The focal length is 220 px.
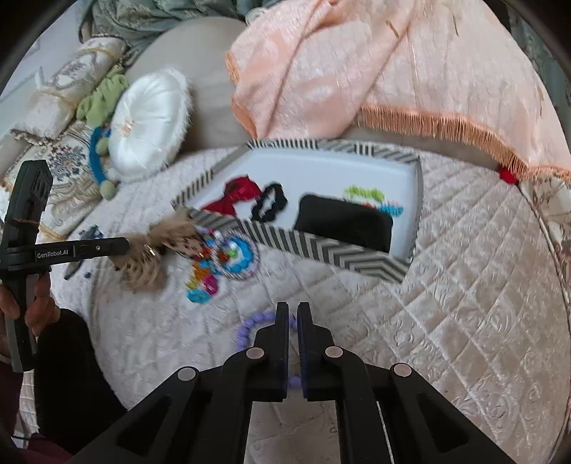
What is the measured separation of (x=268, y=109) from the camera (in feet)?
1.419

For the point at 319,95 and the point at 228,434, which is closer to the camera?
the point at 228,434

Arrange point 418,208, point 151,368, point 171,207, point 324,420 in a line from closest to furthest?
point 324,420 < point 151,368 < point 418,208 < point 171,207

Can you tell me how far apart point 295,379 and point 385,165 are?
33.5 centimetres

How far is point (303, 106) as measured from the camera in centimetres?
40.9

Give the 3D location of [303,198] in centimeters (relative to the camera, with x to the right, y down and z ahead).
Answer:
(1.7, -6.0, 23.5)

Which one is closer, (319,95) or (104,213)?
(319,95)

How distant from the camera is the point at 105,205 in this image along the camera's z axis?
502 millimetres

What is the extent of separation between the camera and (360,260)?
188 millimetres

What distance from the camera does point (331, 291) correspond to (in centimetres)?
19.7

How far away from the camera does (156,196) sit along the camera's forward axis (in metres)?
0.425

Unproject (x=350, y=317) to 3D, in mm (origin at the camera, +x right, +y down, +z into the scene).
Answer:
(54, 54, 177)

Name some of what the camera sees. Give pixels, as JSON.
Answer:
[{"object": "purple bead bracelet", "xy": [249, 326]}]

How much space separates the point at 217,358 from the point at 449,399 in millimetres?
196

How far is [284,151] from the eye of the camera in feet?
1.308

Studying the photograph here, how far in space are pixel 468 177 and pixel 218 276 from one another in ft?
1.445

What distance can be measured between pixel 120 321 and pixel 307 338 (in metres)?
0.254

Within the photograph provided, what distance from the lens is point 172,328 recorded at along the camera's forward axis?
0.194 metres
